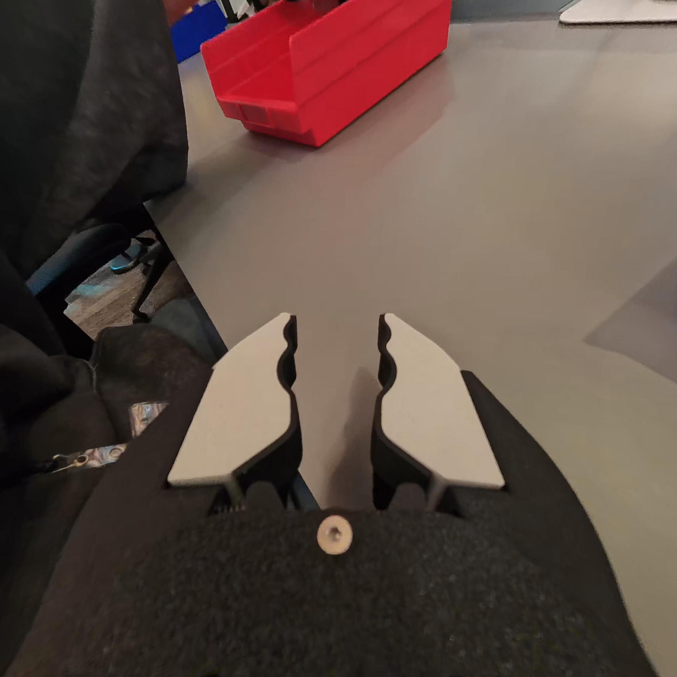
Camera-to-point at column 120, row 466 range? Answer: 6.4 centimetres
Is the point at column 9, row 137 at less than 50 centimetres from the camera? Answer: yes
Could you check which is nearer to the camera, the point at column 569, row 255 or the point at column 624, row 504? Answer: the point at column 624, row 504
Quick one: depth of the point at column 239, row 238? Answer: 30.1 centimetres
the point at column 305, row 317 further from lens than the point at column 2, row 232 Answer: no
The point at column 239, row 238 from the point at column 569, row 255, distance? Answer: 28.6 centimetres
